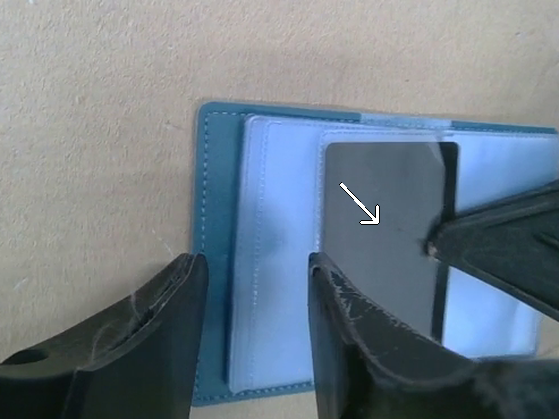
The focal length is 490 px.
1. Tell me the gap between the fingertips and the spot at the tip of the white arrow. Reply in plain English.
The Euclidean distance from the gripper fingertips to the spot at the tip of the white arrow is 0.056 metres.
